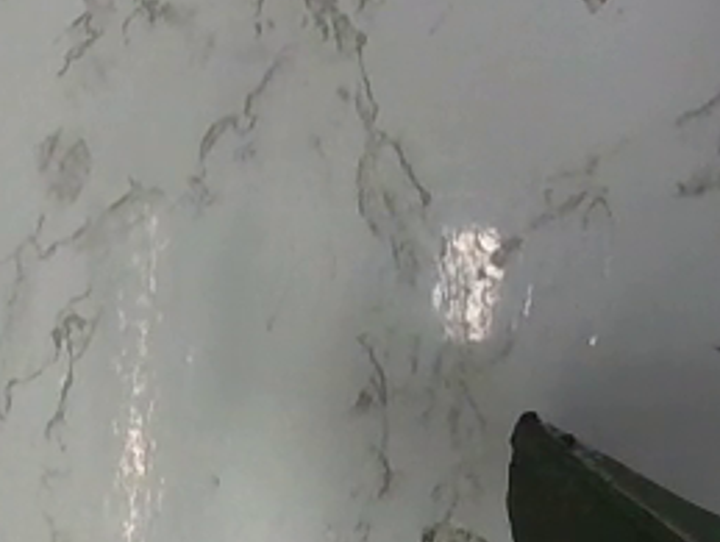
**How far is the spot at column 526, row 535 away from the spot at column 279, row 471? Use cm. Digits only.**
4.5

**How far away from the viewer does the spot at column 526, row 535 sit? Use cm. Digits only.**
14.9

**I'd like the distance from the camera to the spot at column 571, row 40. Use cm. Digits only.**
15.3

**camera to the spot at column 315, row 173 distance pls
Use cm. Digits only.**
17.1

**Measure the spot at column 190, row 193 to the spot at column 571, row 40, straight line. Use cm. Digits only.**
6.6

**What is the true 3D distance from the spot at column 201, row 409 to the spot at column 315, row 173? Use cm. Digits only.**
4.5

